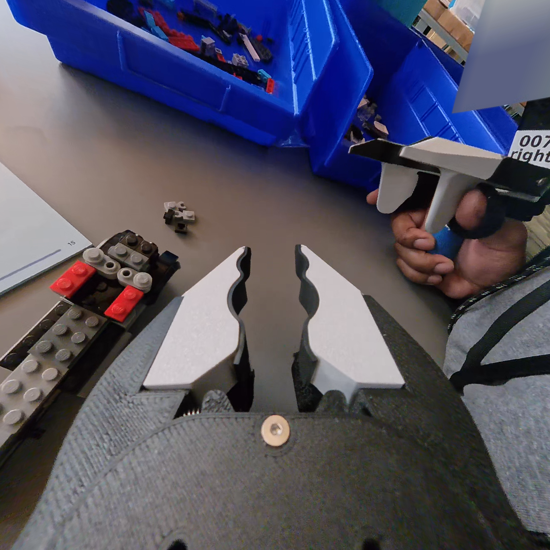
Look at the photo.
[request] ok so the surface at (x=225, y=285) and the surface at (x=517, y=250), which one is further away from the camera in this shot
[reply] the surface at (x=517, y=250)
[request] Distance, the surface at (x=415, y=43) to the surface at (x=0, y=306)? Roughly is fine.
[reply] 23 inches
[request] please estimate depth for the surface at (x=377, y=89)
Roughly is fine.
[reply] 17 inches
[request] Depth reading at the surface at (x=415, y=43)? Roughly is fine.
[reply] 15 inches
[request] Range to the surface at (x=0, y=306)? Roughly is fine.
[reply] 4 inches
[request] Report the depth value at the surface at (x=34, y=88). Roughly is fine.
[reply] 7 inches
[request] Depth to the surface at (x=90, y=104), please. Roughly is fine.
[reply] 7 inches
